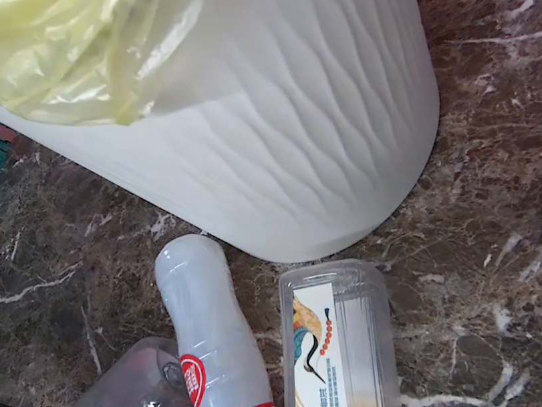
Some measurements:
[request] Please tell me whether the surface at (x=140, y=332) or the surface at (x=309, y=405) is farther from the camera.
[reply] the surface at (x=140, y=332)
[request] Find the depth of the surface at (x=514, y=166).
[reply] 11.5 inches
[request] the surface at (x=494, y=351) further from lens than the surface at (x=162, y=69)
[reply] yes
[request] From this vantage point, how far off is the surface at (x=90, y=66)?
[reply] 5.8 inches
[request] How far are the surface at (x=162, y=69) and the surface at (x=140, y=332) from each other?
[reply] 12.3 inches
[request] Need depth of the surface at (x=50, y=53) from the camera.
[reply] 5.7 inches
